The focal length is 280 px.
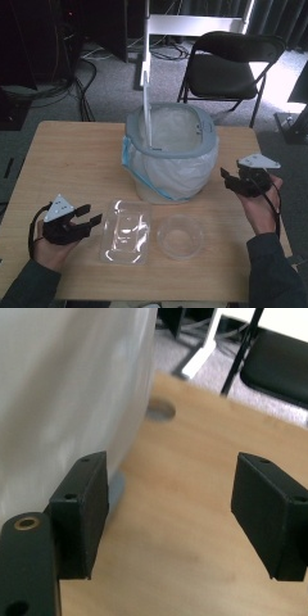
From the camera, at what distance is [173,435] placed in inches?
12.97

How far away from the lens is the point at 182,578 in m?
0.223

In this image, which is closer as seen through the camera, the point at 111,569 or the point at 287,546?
the point at 287,546

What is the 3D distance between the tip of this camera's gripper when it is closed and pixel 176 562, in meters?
0.141

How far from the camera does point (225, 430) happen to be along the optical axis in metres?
0.350

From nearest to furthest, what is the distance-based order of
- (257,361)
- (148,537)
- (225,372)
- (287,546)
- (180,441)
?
(287,546)
(148,537)
(180,441)
(257,361)
(225,372)

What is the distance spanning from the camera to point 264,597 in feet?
0.735

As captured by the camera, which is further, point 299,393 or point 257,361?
point 257,361

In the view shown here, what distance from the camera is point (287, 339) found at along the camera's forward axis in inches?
39.77

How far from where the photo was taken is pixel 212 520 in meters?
0.261

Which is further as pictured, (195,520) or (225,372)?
(225,372)

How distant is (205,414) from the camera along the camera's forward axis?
0.365 metres

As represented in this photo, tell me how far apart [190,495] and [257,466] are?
0.192 meters

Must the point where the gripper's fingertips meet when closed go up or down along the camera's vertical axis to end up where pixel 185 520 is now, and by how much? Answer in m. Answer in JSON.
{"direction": "down", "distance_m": 0.047}

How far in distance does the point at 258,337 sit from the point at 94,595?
3.392ft

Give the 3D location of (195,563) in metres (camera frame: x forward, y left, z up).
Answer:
(0.232, -0.034, -0.084)

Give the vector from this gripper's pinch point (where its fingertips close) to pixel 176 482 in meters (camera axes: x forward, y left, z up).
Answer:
(0.171, -0.018, -0.015)

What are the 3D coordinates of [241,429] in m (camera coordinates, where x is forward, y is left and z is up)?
(0.358, -0.111, 0.042)

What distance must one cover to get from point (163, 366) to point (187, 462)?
1.439 m

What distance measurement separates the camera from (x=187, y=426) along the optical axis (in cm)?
34.4

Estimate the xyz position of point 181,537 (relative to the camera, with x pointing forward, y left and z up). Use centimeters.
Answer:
(24.6, -2.4, -6.6)

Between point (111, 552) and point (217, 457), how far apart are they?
16.0cm

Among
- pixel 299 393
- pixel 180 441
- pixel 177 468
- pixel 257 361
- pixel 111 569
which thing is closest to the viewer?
pixel 111 569

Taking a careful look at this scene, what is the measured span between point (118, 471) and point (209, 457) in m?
0.105

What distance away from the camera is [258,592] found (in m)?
0.226

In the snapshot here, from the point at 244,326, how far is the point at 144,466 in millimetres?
1905

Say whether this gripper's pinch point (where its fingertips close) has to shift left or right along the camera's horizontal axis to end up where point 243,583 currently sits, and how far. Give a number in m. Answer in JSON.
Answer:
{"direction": "right", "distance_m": 0.068}
